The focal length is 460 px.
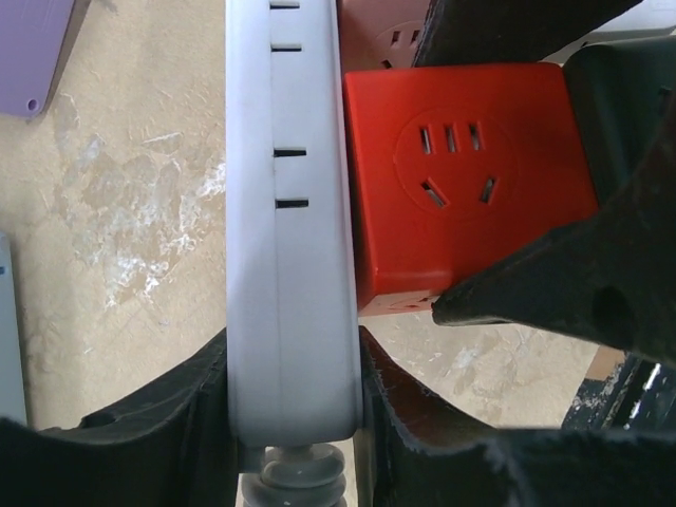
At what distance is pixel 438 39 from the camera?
0.375 ft

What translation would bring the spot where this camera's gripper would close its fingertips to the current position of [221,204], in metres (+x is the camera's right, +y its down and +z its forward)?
(-0.052, -0.052, 0.099)

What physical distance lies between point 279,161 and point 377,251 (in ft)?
0.102

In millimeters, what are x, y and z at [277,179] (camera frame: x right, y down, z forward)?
(-14, -17, 105)

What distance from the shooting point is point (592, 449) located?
3.3cm

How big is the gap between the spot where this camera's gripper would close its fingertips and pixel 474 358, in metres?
0.152

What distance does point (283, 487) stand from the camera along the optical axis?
0.099 meters

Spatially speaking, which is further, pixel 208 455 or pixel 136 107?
pixel 136 107

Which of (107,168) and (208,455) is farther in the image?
(107,168)

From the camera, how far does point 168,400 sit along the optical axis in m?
0.083

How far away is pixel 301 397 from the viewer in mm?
96

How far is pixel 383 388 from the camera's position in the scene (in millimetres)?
91

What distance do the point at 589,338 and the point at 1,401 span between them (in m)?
0.258

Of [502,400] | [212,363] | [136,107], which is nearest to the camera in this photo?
[212,363]

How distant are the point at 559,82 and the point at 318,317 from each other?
0.089 meters

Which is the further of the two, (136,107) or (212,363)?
(136,107)

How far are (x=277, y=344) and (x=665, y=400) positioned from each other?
11.39 inches

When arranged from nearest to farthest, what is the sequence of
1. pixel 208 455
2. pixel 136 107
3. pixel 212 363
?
pixel 208 455 → pixel 212 363 → pixel 136 107

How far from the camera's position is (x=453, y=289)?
4.33 inches

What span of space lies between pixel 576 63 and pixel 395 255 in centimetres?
7.1

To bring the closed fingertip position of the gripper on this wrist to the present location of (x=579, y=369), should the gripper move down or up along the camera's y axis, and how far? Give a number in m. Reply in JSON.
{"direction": "down", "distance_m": 0.043}

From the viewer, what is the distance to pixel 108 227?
0.242 meters

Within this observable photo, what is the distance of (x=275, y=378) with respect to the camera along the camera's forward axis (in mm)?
97

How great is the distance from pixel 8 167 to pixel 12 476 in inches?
10.15

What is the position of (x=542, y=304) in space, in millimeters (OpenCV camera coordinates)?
(32, 8, 73)

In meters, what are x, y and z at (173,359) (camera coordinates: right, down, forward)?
(-0.092, 0.059, 0.249)

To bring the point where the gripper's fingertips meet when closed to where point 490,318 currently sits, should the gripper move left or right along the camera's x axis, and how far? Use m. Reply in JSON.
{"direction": "right", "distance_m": 0.044}
